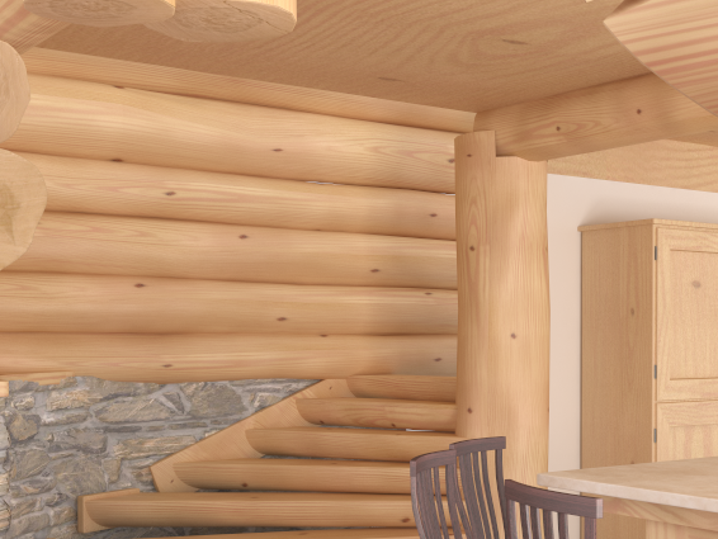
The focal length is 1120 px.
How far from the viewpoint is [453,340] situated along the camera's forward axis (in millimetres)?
8096

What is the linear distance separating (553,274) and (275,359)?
6.04 feet

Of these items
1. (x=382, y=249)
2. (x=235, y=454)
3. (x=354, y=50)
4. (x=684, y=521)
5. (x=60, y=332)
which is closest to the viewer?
(x=684, y=521)

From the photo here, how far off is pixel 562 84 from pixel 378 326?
7.77 feet

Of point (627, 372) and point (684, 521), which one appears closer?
point (684, 521)

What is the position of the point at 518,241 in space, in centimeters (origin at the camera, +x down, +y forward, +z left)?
(-16, 658, -92)

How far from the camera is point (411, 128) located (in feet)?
26.2

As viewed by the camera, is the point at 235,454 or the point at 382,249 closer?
the point at 235,454

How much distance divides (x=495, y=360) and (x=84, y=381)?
2400 millimetres

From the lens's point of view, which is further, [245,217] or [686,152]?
[686,152]

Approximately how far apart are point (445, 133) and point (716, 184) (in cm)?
192

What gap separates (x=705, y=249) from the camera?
6.93 meters

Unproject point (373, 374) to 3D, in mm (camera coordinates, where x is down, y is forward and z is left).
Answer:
(725, 7711, -100)

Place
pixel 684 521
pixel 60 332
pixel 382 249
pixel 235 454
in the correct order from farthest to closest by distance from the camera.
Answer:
1. pixel 382 249
2. pixel 235 454
3. pixel 60 332
4. pixel 684 521

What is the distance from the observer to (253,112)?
7.24m

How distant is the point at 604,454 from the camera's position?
691 cm

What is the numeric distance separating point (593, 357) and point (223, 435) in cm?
237

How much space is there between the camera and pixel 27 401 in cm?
610

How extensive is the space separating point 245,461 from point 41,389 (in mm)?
1404

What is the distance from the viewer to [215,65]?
5.58m

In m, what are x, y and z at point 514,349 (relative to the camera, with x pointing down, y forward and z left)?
(0.47, 6.57, -0.91)

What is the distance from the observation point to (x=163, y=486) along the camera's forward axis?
22.3ft

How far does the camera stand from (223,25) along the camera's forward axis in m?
3.42
